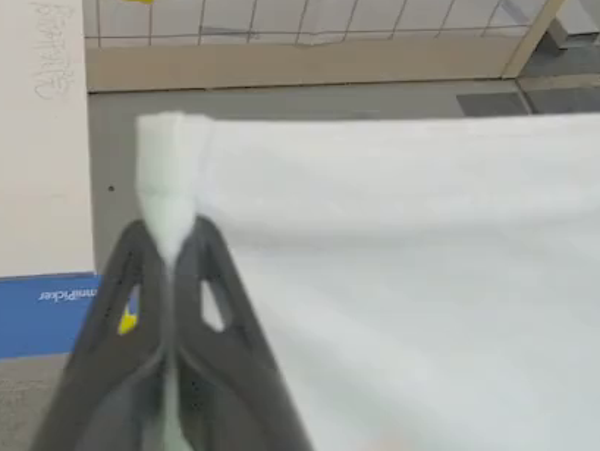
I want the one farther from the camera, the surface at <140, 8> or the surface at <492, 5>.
surface at <492, 5>
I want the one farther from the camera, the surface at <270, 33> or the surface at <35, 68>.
surface at <270, 33>
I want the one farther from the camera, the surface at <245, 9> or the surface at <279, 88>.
surface at <279, 88>
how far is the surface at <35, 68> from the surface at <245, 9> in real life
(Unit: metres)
0.222
